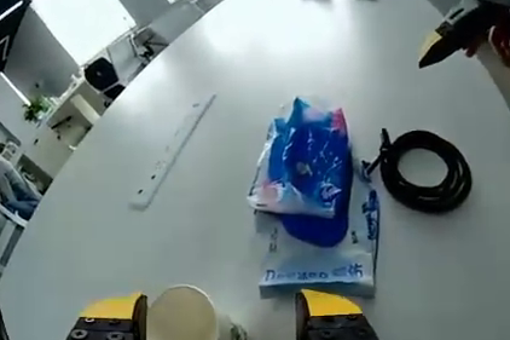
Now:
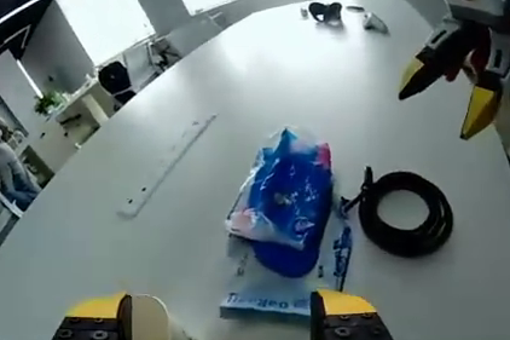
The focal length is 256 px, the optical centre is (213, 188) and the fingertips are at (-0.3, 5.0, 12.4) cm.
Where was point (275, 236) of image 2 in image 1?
[304, 207]
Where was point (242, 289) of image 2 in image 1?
[278, 265]
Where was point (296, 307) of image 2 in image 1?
[336, 276]
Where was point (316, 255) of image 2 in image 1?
[346, 222]
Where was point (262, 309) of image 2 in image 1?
[303, 282]
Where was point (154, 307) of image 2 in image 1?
[191, 297]
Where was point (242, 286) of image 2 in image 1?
[277, 261]
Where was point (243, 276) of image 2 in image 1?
[276, 251]
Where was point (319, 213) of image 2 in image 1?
[343, 178]
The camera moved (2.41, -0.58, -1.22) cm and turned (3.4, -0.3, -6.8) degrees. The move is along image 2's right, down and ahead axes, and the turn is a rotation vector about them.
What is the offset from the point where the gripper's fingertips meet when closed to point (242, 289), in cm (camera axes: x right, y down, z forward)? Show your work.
Same point in image 1: (278, 265)
Lens distortion: small
Corrected for the turn = (278, 265) rotated by (-3.4, 0.3, 6.8) degrees = (270, 289)
Parallax in x = 270 − 242 = 28 px
Pixels from centre = 270 − 213 = 57 px
Depth = (focal length × move right − pixels from centre × move ahead) / parallax = (256 × 2.41 − 57 × (-1.22)) / 28 = (616.96 − (-69.54)) / 28 = 686.5 / 28 = 24.5 cm
Right of the camera ≈ 2.9 cm
Down from the camera ≈ 10.3 cm
From the fingertips = (right, down, depth) − fingertips = (2.9, 10.3, 24.5) − (-0.3, 5.0, 12.4) = (3.2, 5.3, 12.1) cm
Between the fingers? no
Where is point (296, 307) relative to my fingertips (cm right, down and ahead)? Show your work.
Same point in image 1: (336, 276)
Lens distortion: too large to triangulate
Depth ≈ 20.2 cm
Right of the camera ≈ 7.4 cm
Down from the camera ≈ 10.7 cm
From the fingertips = (right, down, depth) − fingertips = (7.4, 10.7, 20.2) − (-0.3, 5.0, 12.4) = (7.7, 5.7, 7.8) cm
Between the fingers? no
